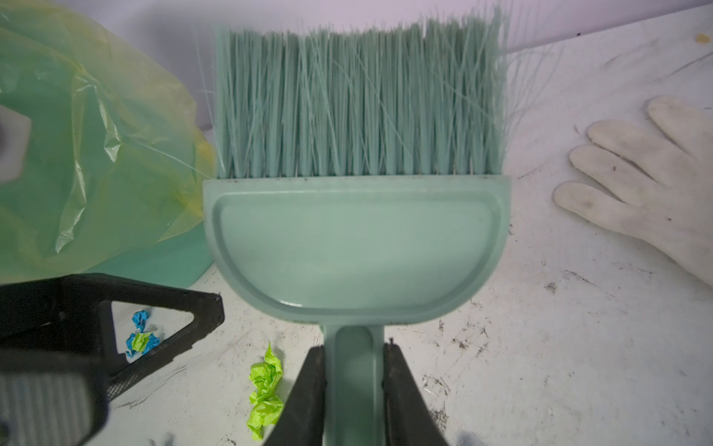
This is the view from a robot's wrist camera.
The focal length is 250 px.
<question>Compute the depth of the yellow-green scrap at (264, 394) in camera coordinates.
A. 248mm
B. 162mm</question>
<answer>A.</answer>
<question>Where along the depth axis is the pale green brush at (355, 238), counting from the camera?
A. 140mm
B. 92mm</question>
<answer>B.</answer>
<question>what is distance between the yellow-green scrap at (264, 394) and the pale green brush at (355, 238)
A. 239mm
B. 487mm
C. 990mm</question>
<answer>A.</answer>
